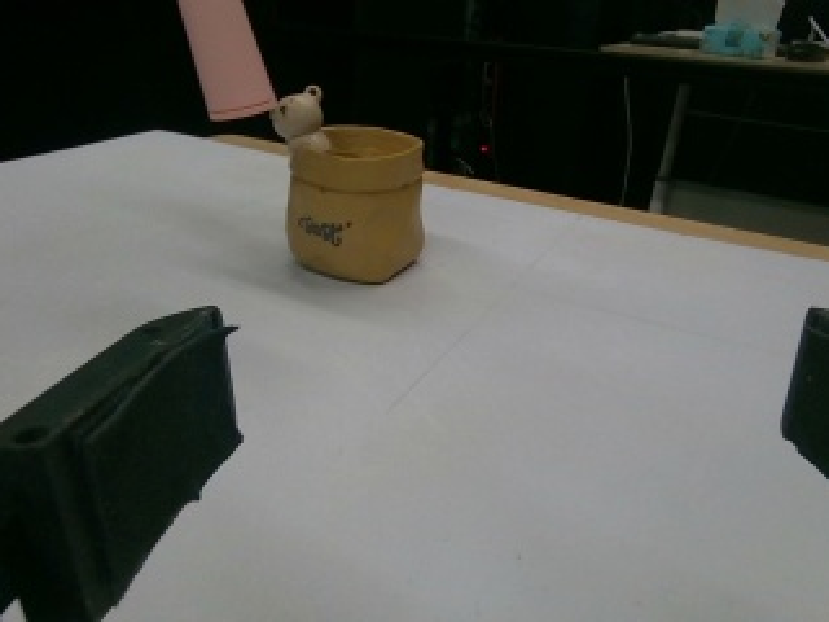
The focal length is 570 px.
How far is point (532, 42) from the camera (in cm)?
162.5
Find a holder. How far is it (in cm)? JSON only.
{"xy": [353, 203], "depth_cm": 31.0}
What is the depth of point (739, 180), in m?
1.57
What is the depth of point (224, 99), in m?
0.25
